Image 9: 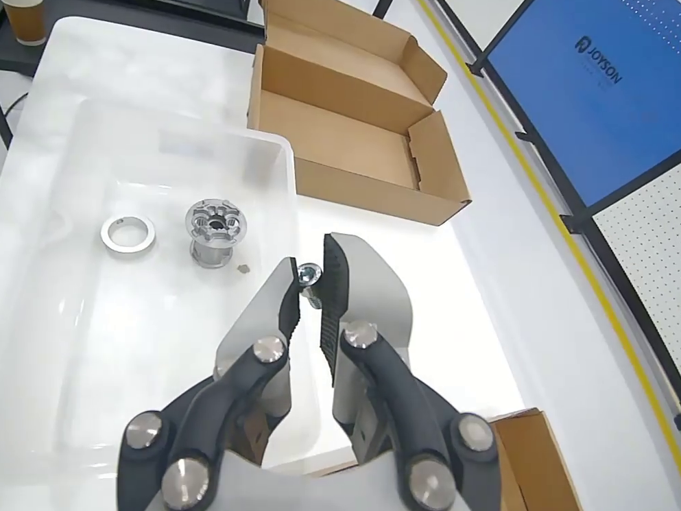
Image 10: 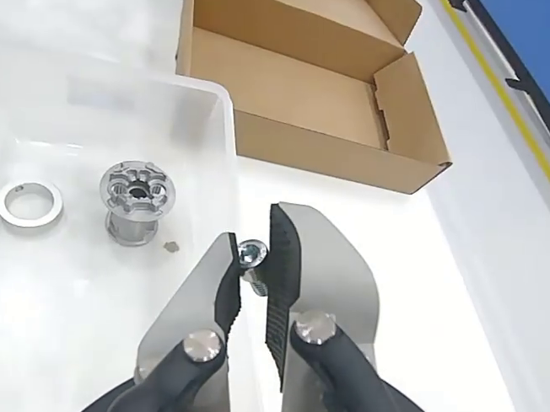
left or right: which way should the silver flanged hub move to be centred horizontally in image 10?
right
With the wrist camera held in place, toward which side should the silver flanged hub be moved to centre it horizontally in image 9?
right
